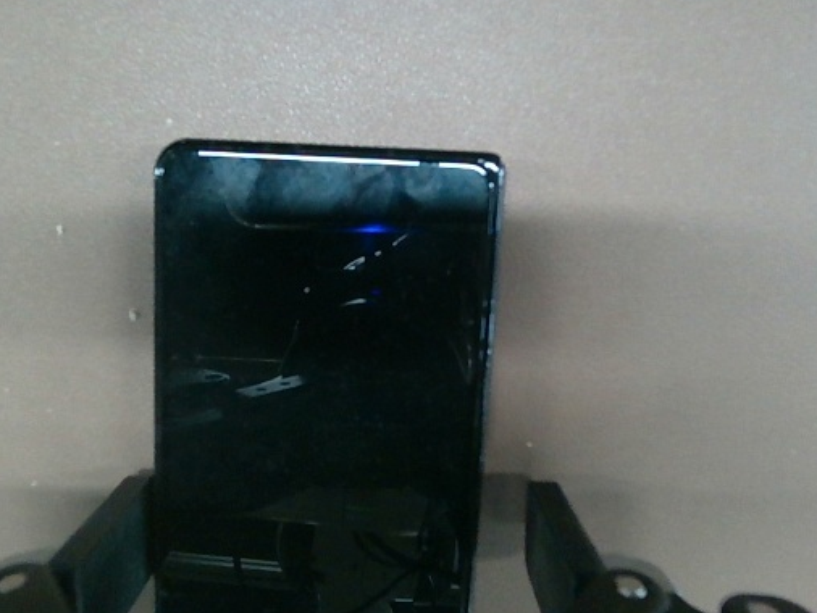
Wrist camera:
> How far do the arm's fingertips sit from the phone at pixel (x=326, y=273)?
2.7 inches from the fingertips.
